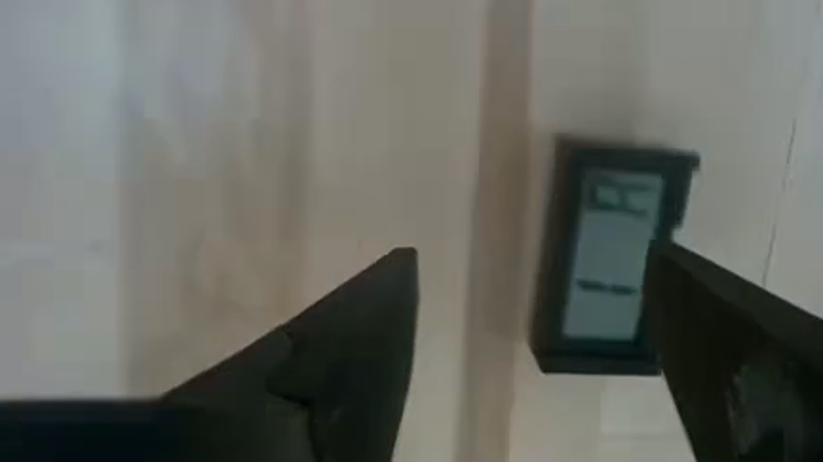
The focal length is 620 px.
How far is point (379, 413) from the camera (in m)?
0.08
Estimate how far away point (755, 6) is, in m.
0.17
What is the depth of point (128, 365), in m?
0.16
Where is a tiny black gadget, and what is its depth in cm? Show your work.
Position in the image: (612, 280)
Endpoints: (597, 372), (628, 144)
Size in the image = √((628 - 597)² + (372 - 144)²) = 230 px
True size ≈ 6.1 cm
Distance from the camera = focal length · true size / size in the image = 620 · 6.1 / 230 = 16.4 cm
